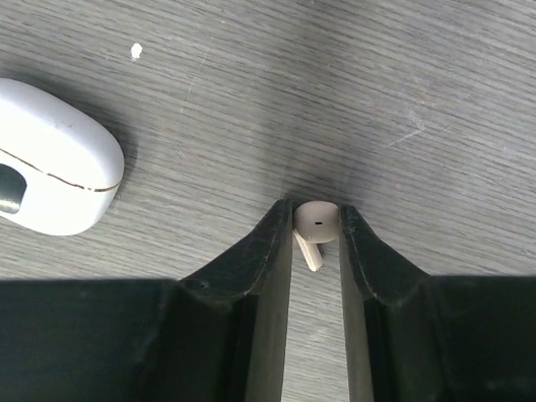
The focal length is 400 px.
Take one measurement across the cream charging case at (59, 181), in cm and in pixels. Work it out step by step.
True size ~ 4.6 cm
Edge pixels: (59, 99), (59, 235)
Apparent size = 235 - 99 = 136 px
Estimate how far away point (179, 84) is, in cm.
13.2
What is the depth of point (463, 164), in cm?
14.2
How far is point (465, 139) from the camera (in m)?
0.14
